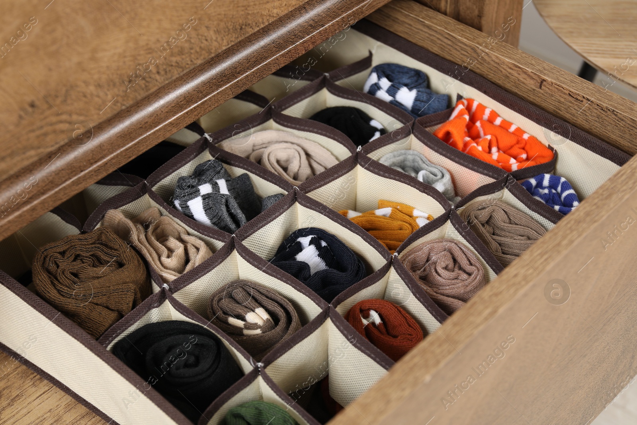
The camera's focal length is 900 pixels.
Which one's further back, the orange rolled sock at (491, 137) or the rust colored rolled sock at (92, 278)?
(A) the rust colored rolled sock (B) the orange rolled sock
B
I'm curious how wide the rust colored rolled sock at (92, 278) is.
(A) 0.075 meters (B) 0.051 meters
A
Report the depth value at the gray rolled sock at (422, 171).
(A) 0.319 meters (B) 0.646 meters
B
